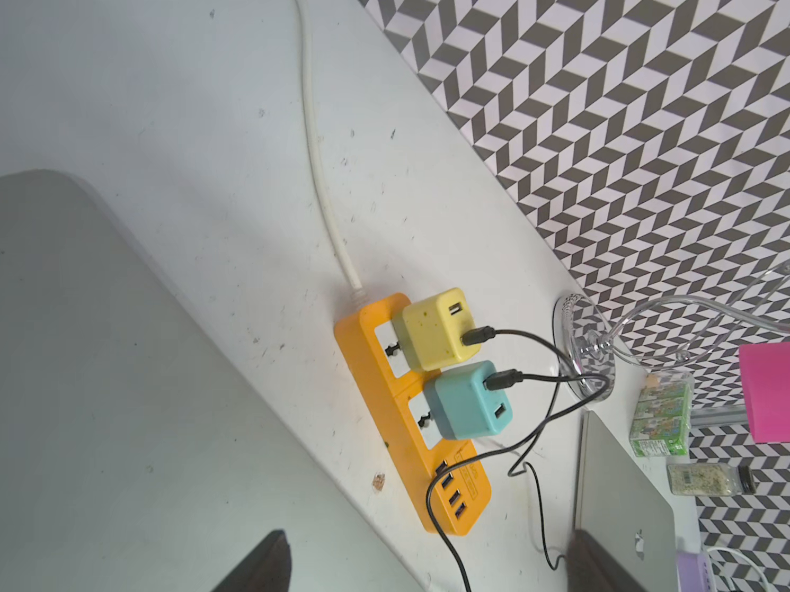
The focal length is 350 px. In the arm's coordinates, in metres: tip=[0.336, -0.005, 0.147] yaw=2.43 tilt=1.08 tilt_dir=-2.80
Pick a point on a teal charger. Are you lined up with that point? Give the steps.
Teal charger: pixel (471, 411)
Where the gripper would land if lowered straight down: (239, 518)
Offset right in the image: about 0.110 m
Offset up in the image: about 0.056 m
Image right, in the arm's axes = (cos(yaw), sin(yaw)) = (cos(2.43), sin(2.43)) = (-0.757, 0.653)
Image up, in the arm's axes = (-sin(yaw), cos(yaw)) = (-0.653, -0.757)
Move = offset right * image right + offset up * image up = 0.110 * (-0.757, 0.653) + 0.056 * (-0.653, -0.757) = (-0.120, 0.029) m
Goal = tip + move = (0.336, -0.005) + (-0.120, 0.029) = (0.216, 0.024) m
Distance to move = sqrt((-0.120)^2 + 0.029^2) = 0.123 m
Lined up (within 0.02 m)? 0.123 >= 0.02, so no
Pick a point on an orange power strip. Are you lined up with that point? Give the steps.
Orange power strip: pixel (422, 453)
Where the gripper would land if lowered straight down: (239, 518)
Offset right in the image: about 0.103 m
Offset up in the image: about 0.034 m
Image right, in the arm's axes = (cos(yaw), sin(yaw)) = (cos(2.43), sin(2.43)) = (-0.757, 0.653)
Image up, in the arm's axes = (-sin(yaw), cos(yaw)) = (-0.653, -0.757)
Move = offset right * image right + offset up * image up = 0.103 * (-0.757, 0.653) + 0.034 * (-0.653, -0.757) = (-0.100, 0.042) m
Goal = tip + move = (0.336, -0.005) + (-0.100, 0.042) = (0.236, 0.037) m
Distance to move = sqrt((-0.100)^2 + 0.042^2) = 0.108 m
Lined up (within 0.02 m)? 0.108 >= 0.02, so no
